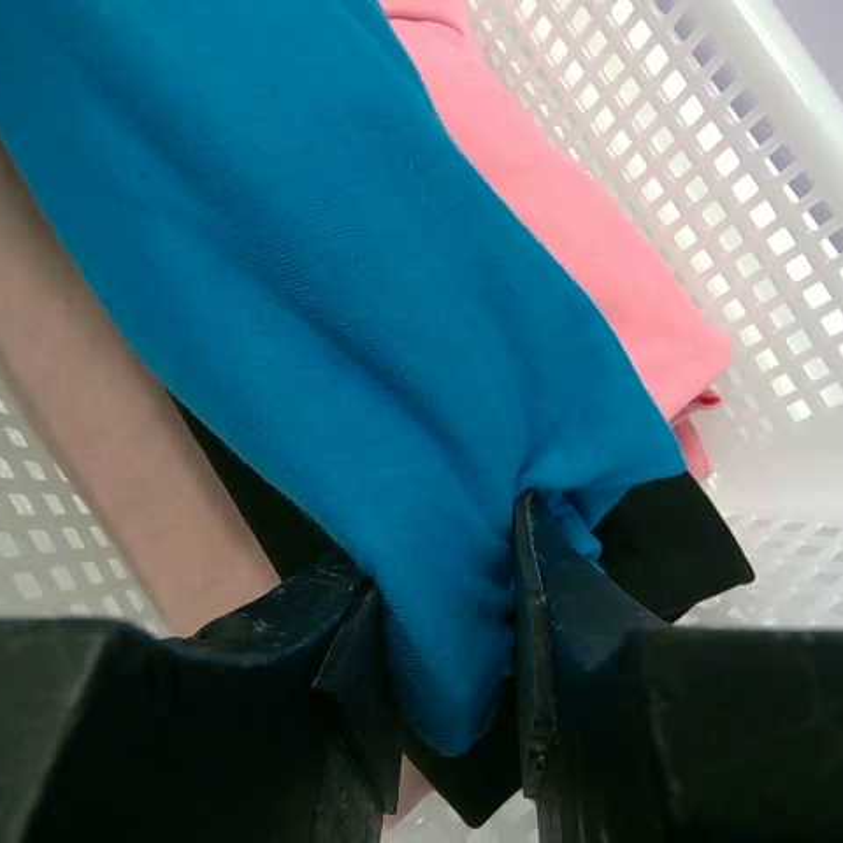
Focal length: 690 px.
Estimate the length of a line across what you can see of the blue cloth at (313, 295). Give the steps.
Physical size ~ 6.4 cm
Endpoints: (176, 394), (479, 178)
Size in the image = sqrt((479 - 176)**2 + (394 - 178)**2) = 372 px
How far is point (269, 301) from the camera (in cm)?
10.7
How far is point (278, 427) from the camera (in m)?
0.10
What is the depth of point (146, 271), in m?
0.11
